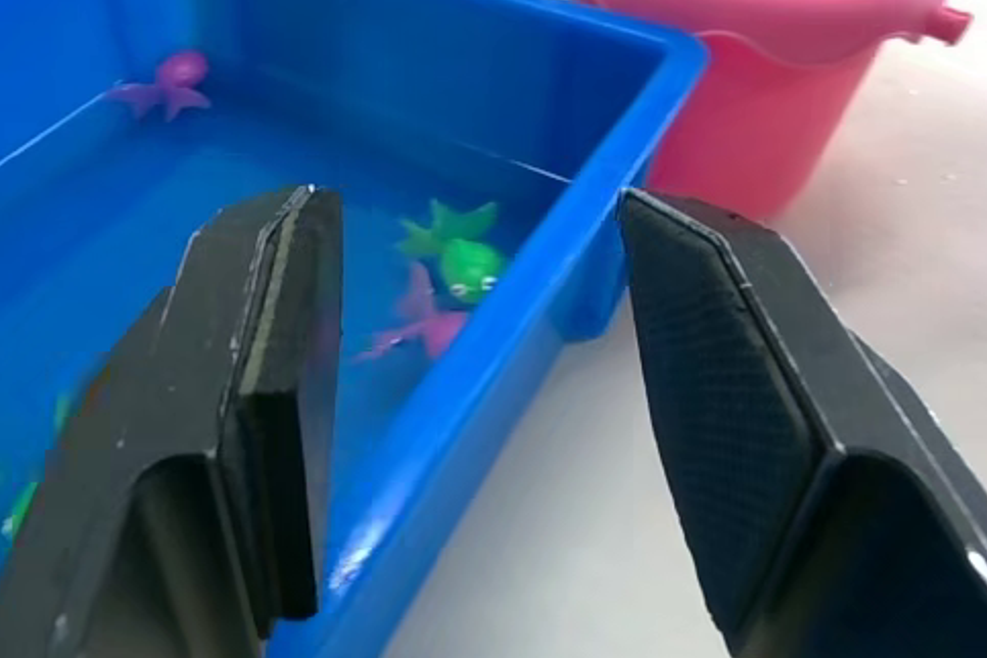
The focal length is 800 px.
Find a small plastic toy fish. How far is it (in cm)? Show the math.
Pixel: (471, 264)
Edge pixels: (401, 250), (499, 254)
Span in the image = √((499 − 401)² + (254 − 250)²) = 98 px
True span ≈ 3.0 cm
Depth = focal length × true span ÷ span in the image = 800 × 3.0 ÷ 98 = 24.5 cm
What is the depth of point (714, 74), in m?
0.23
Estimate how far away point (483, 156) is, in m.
0.26
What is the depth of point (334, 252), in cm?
8.2
